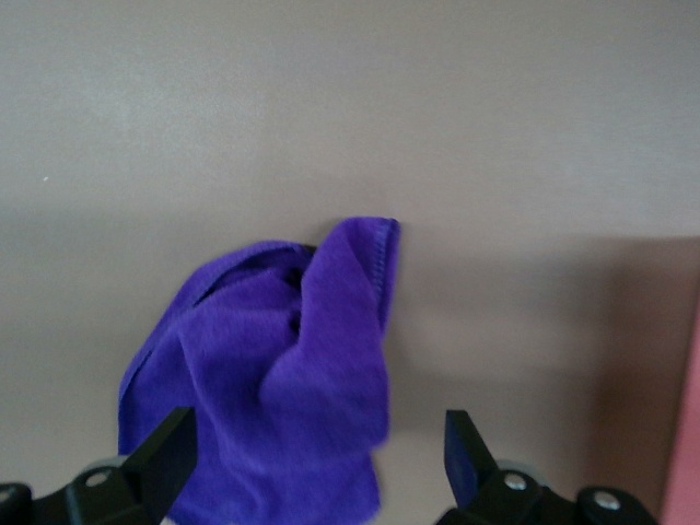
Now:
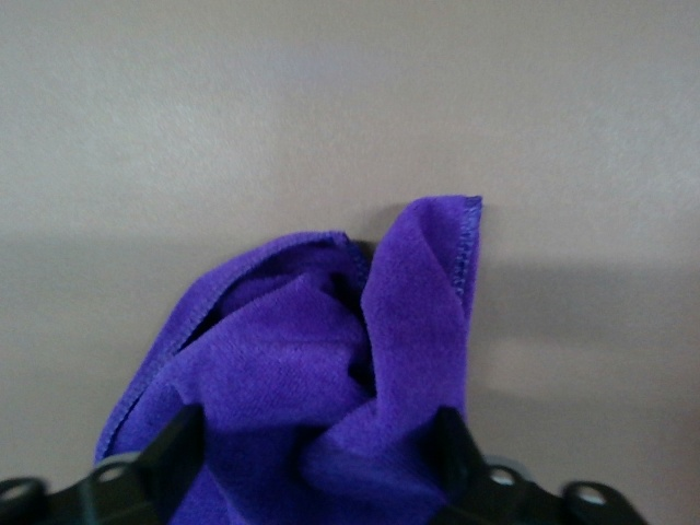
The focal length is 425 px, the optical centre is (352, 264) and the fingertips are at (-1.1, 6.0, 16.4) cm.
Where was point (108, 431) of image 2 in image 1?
[130, 373]
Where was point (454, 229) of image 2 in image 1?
[372, 239]
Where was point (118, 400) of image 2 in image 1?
[138, 350]
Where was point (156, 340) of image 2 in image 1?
[168, 309]
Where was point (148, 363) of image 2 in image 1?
[161, 324]
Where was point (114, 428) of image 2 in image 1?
[134, 371]
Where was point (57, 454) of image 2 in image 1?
[90, 387]
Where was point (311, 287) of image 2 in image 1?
[275, 277]
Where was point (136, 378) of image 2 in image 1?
[152, 335]
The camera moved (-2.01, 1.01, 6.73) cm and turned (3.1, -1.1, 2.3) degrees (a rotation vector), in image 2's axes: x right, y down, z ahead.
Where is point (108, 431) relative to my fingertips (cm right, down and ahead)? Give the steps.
Match in image 1: (130, 373)
Lens distortion: small
Corrected for the turn = (130, 373) rotated by (-3.1, 1.1, -2.3) degrees = (142, 405)
Shift in x = 142 - 108 = 34 px
Pixels from centre = 142 - 352 = -210 px
Depth = (focal length · move right - pixels from centre · move ahead) / shift = (425 · (-2.01) - (-210) · 6.73) / 34 = (-854.25 - (-1413.3)) / 34 = 559.05 / 34 = 16.4 cm
Right of the camera = (x - centre x) · depth / focal length = (108 - 352) · 16.4 / 425 = -9.4 cm
Down from the camera = (y - centre y) · depth / focal length = (431 - 264) · 16.4 / 425 = 6.4 cm
Offset = (right, down, depth) - fingertips = (-9.4, 6.4, 16.4) - (-1.1, 6.0, 16.4) = (-8.3, 0.4, 0.0) cm
Would the fingertips close on that exact spot? no
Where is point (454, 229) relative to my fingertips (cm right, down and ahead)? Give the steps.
Match in image 1: (372, 239)
Lens distortion: small
Corrected for the turn = (372, 239) rotated by (-3.1, 1.1, -2.3) degrees = (380, 261)
Shift in x = 380 - 454 = -74 px
Pixels from centre = 380 - 352 = 28 px
Depth = (focal length · move right - pixels from centre · move ahead) / shift = (425 · (-2.01) - 28 · 6.73) / (-74) = (-854.25 - 188.44) / (-74) = -1042.69 / (-74) = 14.1 cm
Right of the camera = (x - centre x) · depth / focal length = (454 - 352) · 14.1 / 425 = 3.4 cm
Down from the camera = (y - centre y) · depth / focal length = (229 - 264) · 14.1 / 425 = -1.2 cm
Offset = (right, down, depth) - fingertips = (3.4, -1.2, 14.1) - (-1.1, 6.0, 16.4) = (4.5, -7.2, -2.3) cm
Would the fingertips close on that exact spot? no
